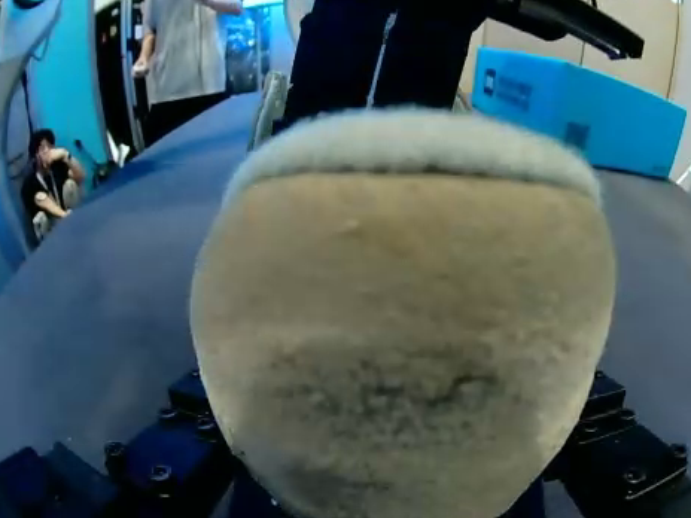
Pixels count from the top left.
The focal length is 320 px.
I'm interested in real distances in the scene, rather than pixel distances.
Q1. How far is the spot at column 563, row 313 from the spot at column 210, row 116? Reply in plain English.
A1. Approximately 29.1 inches.

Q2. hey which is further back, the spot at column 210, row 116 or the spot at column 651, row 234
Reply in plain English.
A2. The farther one is the spot at column 210, row 116.

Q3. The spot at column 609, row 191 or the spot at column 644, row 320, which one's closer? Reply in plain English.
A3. The spot at column 644, row 320 is in front.

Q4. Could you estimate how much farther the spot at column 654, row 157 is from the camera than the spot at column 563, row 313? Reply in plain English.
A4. My estimate is 10.1 inches.

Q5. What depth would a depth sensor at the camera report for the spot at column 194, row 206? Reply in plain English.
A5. Estimated at 10.8 inches.

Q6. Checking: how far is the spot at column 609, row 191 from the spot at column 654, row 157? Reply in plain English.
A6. That's roughly 7.7 inches.

